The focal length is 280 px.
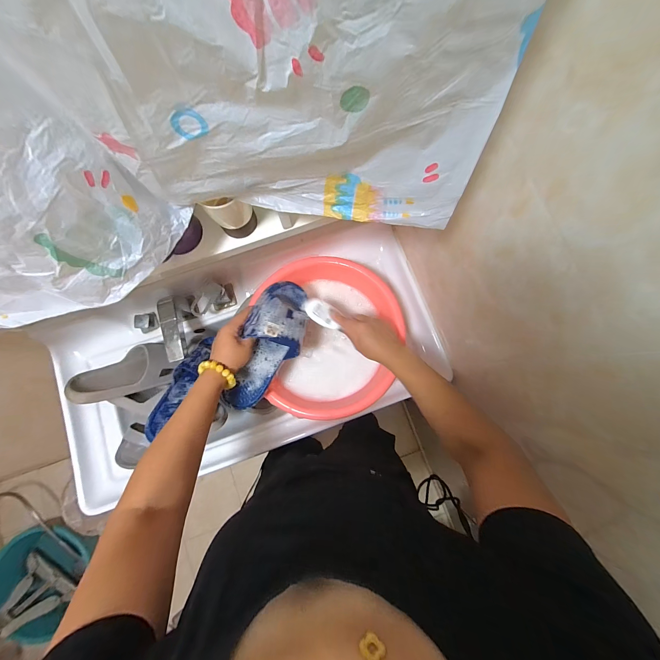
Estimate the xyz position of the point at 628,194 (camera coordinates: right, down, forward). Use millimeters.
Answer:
(243, -110, 230)

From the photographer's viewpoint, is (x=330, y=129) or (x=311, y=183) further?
(x=311, y=183)

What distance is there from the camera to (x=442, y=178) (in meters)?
0.298

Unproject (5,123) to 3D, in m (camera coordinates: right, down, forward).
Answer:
(-0.242, -0.154, 0.211)

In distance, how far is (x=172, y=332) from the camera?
25.18 inches

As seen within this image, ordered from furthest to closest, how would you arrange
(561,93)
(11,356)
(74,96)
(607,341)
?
(11,356), (607,341), (561,93), (74,96)

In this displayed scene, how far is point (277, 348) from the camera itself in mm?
571

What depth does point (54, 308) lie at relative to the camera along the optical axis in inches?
13.95

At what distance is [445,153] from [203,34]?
218mm

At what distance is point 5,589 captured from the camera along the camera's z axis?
1252 millimetres

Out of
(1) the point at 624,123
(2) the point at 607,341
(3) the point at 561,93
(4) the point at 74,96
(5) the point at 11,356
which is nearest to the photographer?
(4) the point at 74,96

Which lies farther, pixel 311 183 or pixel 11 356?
pixel 11 356

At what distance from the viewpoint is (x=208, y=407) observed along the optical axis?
0.445 m

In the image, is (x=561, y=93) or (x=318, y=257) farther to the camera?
(x=318, y=257)

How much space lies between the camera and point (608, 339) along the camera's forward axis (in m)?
0.289

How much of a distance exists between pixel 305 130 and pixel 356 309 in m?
0.497

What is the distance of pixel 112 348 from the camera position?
73.6cm

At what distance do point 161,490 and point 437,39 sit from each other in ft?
1.669

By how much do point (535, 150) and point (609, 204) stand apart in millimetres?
95

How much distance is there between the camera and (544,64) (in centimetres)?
25.7

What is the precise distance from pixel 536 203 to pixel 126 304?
2.717 ft

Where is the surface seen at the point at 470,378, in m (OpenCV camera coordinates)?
(0.299, 0.103, 0.604)

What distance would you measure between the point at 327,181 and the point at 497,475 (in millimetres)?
405
